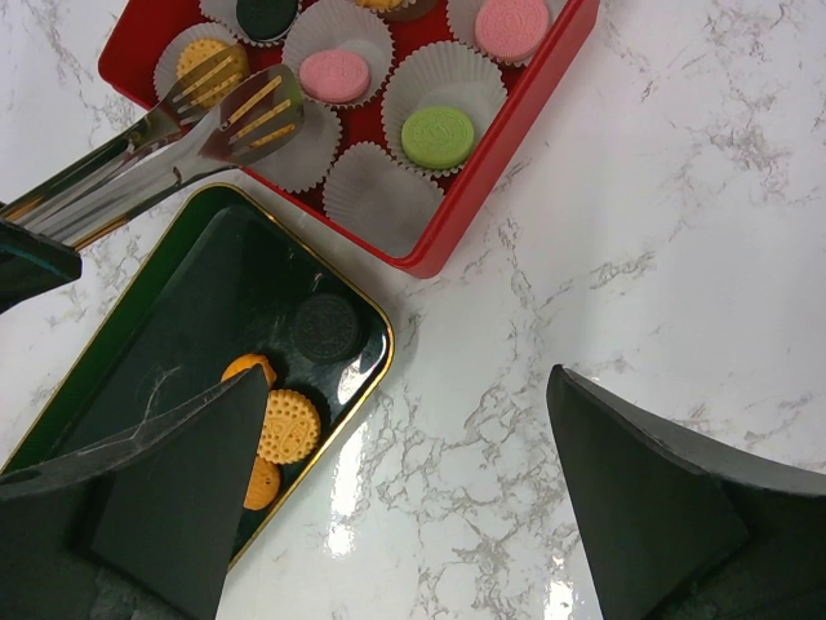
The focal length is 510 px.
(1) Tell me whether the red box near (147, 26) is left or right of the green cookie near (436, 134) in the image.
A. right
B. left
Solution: B.
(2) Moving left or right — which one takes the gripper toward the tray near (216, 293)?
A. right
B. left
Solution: B.
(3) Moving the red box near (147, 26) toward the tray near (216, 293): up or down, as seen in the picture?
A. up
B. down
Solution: B.
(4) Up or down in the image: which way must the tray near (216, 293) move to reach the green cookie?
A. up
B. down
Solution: A.
